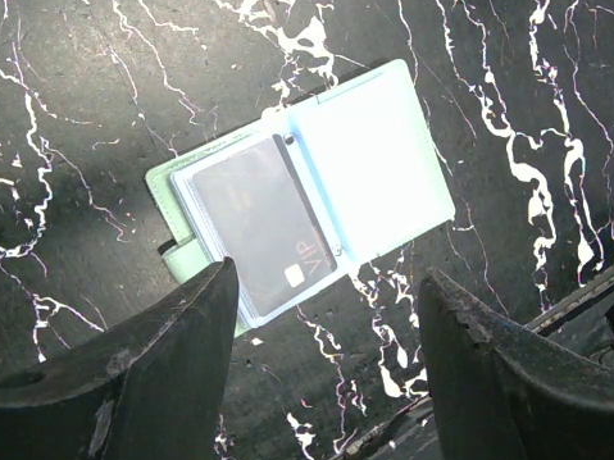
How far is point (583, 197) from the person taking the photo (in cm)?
39.4

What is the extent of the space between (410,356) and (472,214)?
102 millimetres

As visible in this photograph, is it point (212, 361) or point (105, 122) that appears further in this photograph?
point (105, 122)

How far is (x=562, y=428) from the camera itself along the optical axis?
5.5 centimetres

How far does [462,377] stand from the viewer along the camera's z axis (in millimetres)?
98

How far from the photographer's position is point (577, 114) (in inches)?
14.89

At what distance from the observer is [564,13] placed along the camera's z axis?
1.178ft

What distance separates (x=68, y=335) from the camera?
0.288 m

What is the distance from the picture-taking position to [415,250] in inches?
13.74

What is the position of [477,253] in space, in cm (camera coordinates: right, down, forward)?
(11.5, 1.5, 36.8)

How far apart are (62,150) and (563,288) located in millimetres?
344

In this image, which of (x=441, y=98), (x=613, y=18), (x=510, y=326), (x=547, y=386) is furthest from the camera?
(x=613, y=18)

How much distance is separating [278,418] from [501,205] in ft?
0.653

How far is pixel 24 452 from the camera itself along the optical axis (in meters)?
0.053

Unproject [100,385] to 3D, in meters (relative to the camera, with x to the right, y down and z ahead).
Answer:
(-0.026, 0.020, 0.072)

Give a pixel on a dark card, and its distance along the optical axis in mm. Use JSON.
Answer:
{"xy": [262, 228], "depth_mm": 296}

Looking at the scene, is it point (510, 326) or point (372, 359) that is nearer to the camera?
point (510, 326)

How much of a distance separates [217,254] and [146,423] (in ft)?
0.692
